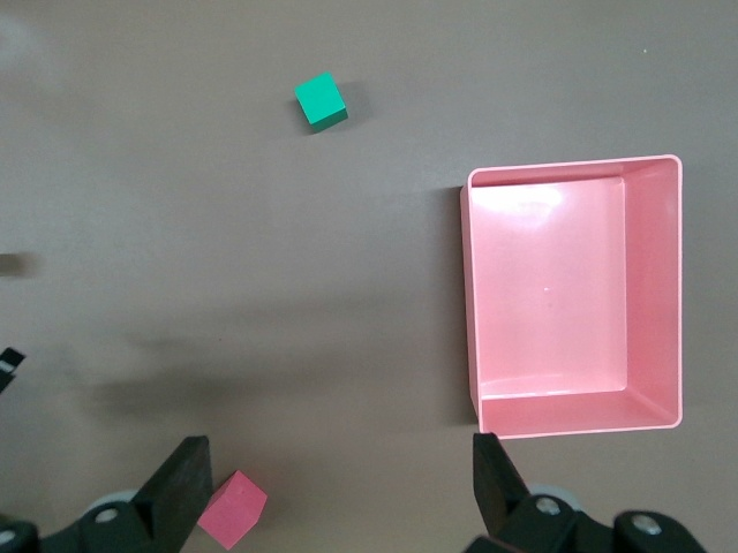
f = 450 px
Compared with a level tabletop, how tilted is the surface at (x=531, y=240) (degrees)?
around 0°
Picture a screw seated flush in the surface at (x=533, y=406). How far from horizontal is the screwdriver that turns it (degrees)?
around 5°
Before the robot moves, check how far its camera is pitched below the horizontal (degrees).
around 84°
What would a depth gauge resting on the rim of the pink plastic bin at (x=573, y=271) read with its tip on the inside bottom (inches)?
around 4 inches
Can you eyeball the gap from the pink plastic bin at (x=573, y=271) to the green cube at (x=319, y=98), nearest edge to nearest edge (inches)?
around 7 inches
